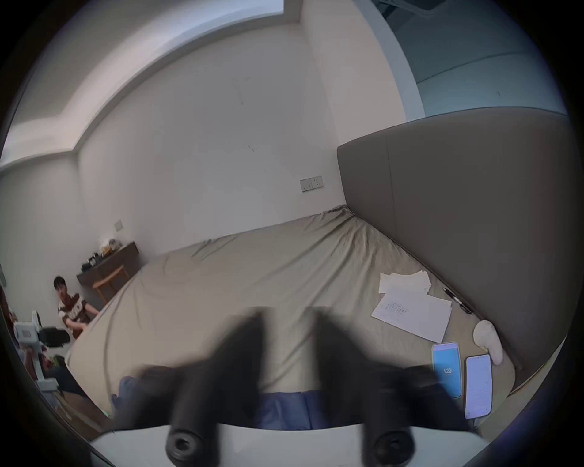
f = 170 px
[request] is the spot at (x=244, y=178) more distant from the lens than the spot at (x=402, y=226)
[reply] yes
[request] how about the spot at (x=187, y=315), is it farther than 90 cm from the camera
[reply] no
[request] So how far away from us is the spot at (x=303, y=102) in this picture in centimetres?
[reply] Approximately 109.9 cm.
[request] Need the closer of the spot at (x=290, y=102) and the spot at (x=429, y=171) to the camera.
[reply] The spot at (x=429, y=171) sits closer.
[request] Tell me if the spot at (x=424, y=303) is nearer to the camera than 20 cm.
[reply] no
